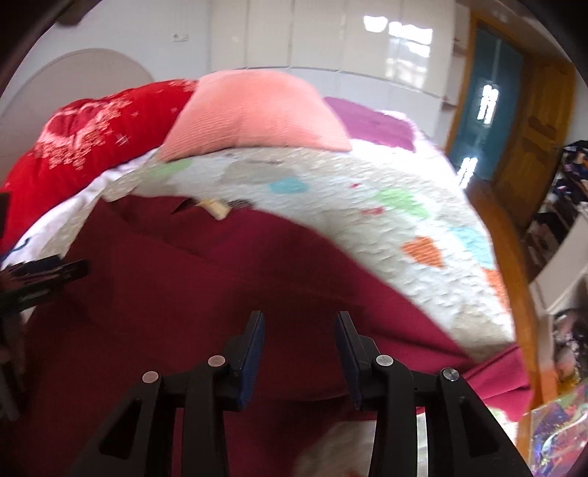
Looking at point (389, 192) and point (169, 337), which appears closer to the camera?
point (169, 337)

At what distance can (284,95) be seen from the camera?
0.38m

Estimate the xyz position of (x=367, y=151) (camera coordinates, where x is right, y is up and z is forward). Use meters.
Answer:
(0.168, 0.253, 0.466)

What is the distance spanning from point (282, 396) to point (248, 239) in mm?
164

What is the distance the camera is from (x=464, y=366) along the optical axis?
0.13 metres

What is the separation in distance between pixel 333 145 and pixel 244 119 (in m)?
0.19

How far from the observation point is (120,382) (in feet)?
0.41

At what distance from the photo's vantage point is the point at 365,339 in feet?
0.31

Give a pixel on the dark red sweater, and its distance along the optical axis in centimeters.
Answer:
(176,294), 18.2 centimeters

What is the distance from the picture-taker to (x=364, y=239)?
25.4cm

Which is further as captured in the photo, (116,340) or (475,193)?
(475,193)

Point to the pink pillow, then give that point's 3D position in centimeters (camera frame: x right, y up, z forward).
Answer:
[257, 114], at (-7.4, 28.7, 37.5)

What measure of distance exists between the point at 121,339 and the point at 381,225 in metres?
0.31

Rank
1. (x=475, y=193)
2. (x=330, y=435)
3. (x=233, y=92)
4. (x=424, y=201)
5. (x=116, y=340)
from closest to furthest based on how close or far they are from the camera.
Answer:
(x=330, y=435), (x=116, y=340), (x=424, y=201), (x=233, y=92), (x=475, y=193)

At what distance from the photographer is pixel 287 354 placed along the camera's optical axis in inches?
5.92

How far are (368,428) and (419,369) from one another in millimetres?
58

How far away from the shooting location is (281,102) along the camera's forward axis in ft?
1.24

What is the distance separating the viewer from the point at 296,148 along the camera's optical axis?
437 millimetres

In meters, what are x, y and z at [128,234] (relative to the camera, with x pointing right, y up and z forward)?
(-0.209, 0.032, 0.228)
